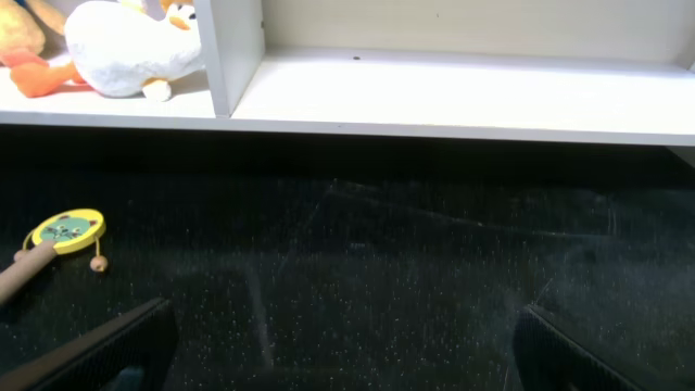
The lateral offset of the wooden handle @ <23, 270> from the gripper fingertips is 24 cm left.
The lateral shift required before the jaws line up with the rattle @ <73, 229> is 23 cm left.
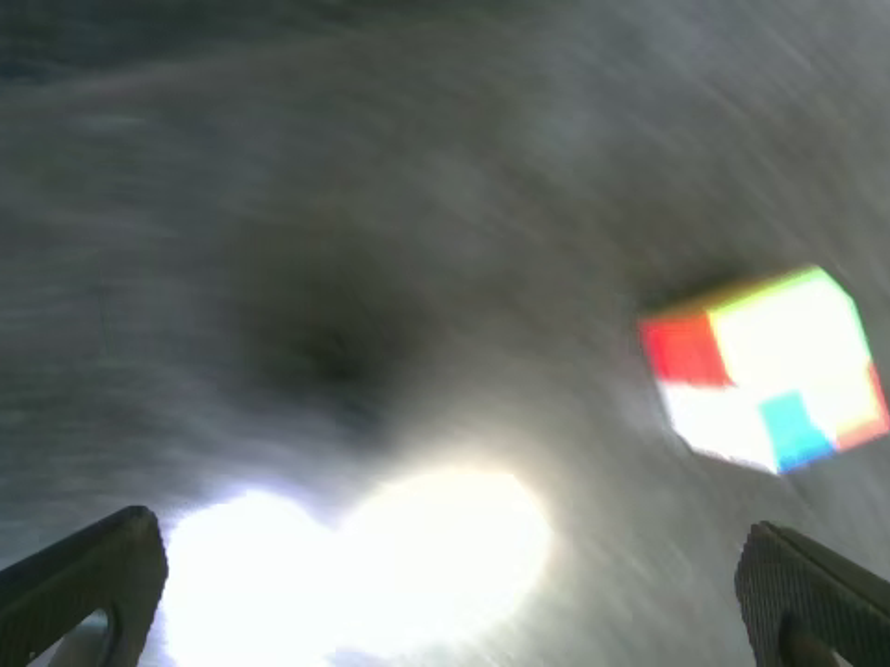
The lateral offset of the multicoloured puzzle cube @ <761, 360> from the gripper fingertips is 10 cm right.
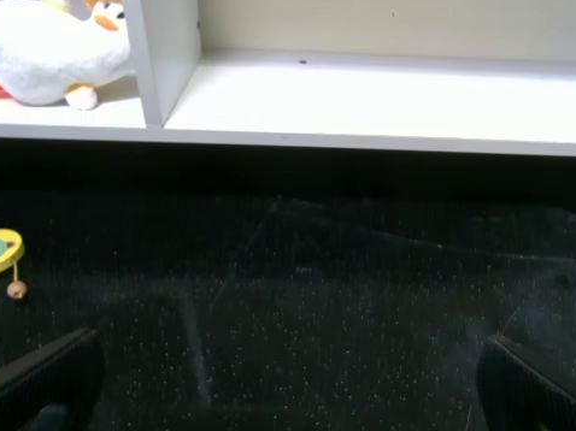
The lateral offset of the white plush duck @ <56, 55> from the gripper fingertips is 17 cm left.
